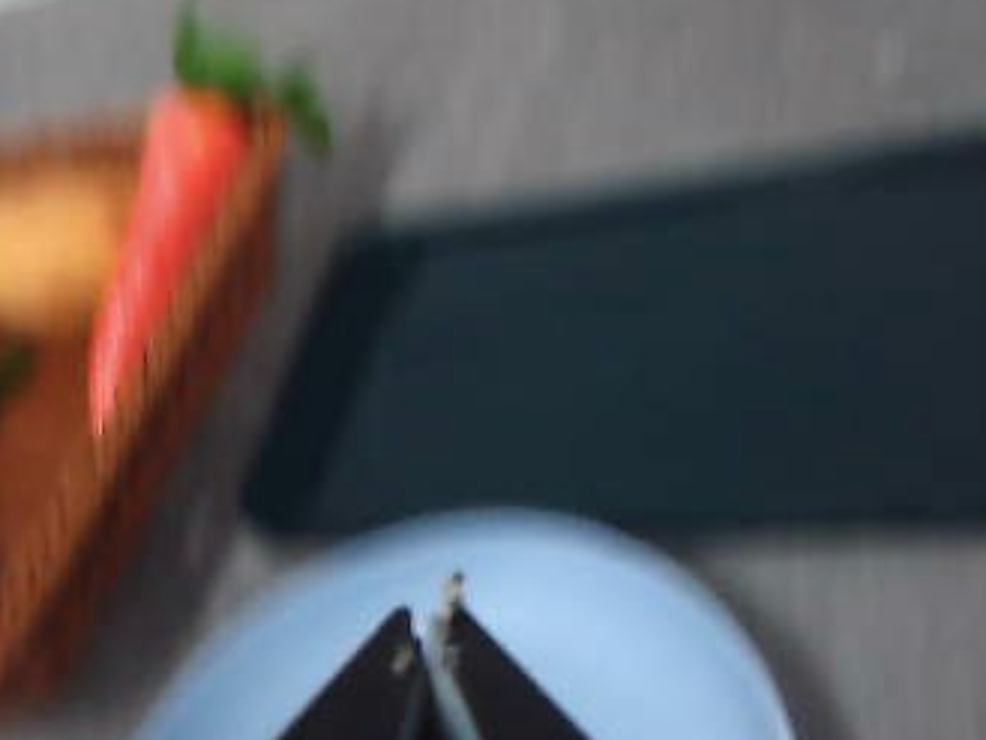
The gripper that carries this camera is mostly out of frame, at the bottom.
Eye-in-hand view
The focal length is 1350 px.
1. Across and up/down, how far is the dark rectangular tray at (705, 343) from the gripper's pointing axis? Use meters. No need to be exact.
Right: 0.09 meters; down: 0.08 meters
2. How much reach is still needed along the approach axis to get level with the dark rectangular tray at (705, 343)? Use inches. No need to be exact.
12 inches
